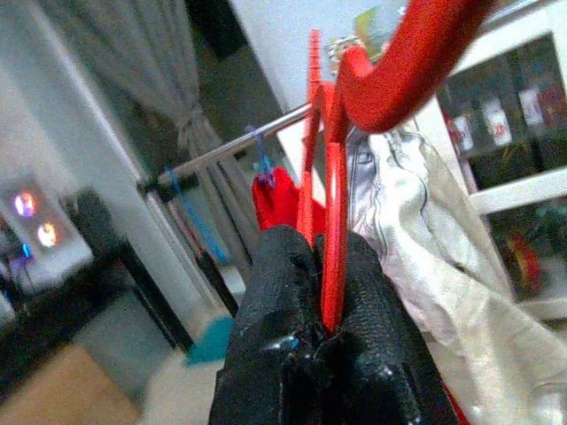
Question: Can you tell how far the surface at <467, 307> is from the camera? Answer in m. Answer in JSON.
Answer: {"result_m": 0.385}

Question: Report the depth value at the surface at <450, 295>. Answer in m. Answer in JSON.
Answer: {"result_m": 0.385}

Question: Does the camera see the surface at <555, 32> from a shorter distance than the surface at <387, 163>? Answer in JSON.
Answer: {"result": false}

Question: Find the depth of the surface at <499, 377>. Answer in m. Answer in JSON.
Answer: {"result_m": 0.390}

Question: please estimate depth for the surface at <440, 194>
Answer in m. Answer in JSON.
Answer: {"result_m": 0.498}

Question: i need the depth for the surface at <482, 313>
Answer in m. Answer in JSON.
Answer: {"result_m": 0.387}

